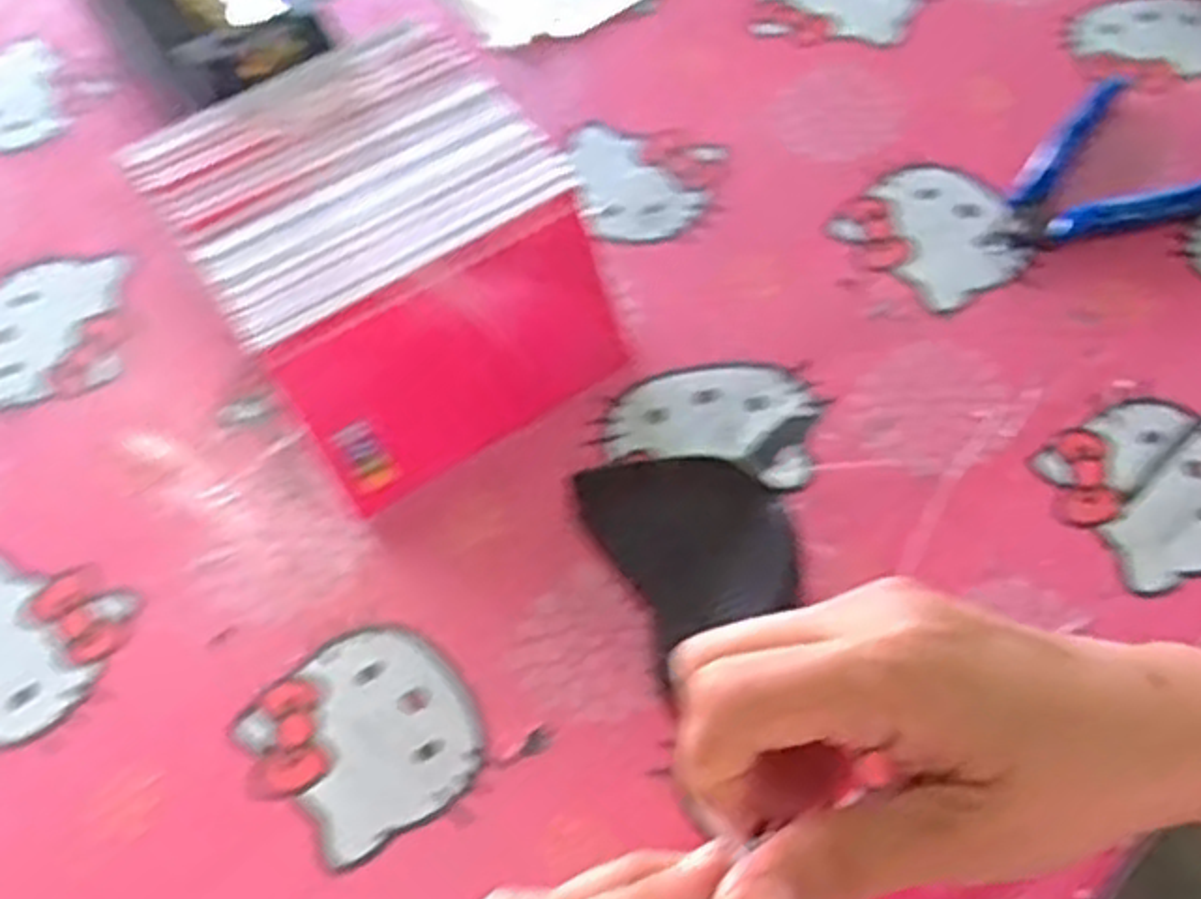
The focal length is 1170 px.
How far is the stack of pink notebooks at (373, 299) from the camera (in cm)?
46.8
